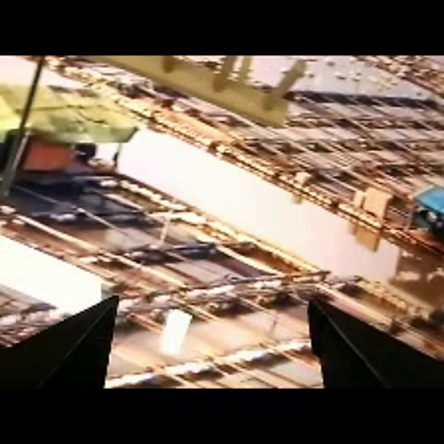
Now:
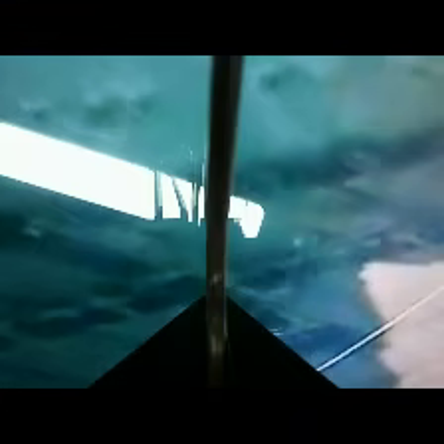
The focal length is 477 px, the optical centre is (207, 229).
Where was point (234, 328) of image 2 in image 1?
on the gripper
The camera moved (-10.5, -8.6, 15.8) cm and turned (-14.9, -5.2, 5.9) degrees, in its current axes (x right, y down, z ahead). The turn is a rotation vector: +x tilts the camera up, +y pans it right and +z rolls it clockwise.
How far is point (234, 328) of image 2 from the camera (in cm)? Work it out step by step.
Match in image 1: it moves with the camera, so can't triangulate
Estimated depth ≈ 12.7 cm
